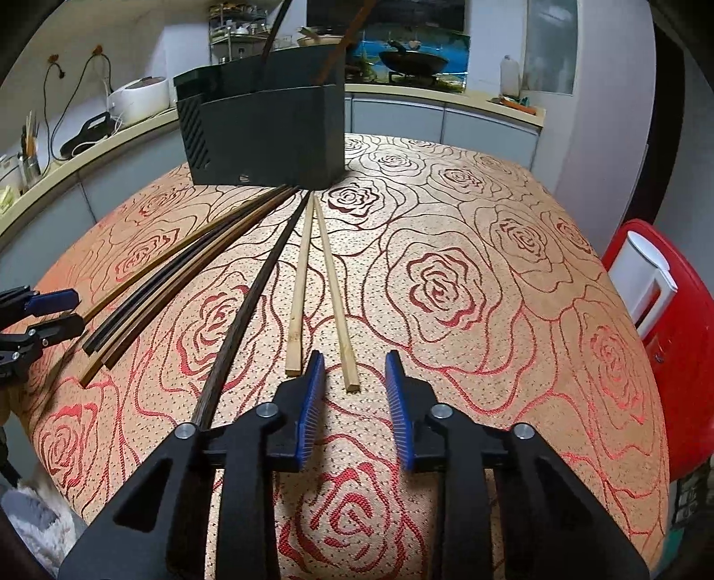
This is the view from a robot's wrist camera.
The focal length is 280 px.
**What's the camera depth reading for the pale chopstick located at 337,295 (mm)? A rough figure will do.**
164

**Give me the range from the camera to the surface at 293,235. I need it in mm. A rough figure will do.**
215

**Is the separation between the surface at 491,253 and the camera under 300 mm? (yes/no)**
yes

**Along the optical axis, what's the offset from the surface at 527,430 to the surface at 487,237 (mm)? A rough figure will do.**
158

**Which is further into the scene, the surface at 159,403 or the surface at 141,164?**
surface at 141,164

**How far off is the surface at 159,403 from the pale chopstick located at 337,295 (mm)? A rough figure will do.**
121

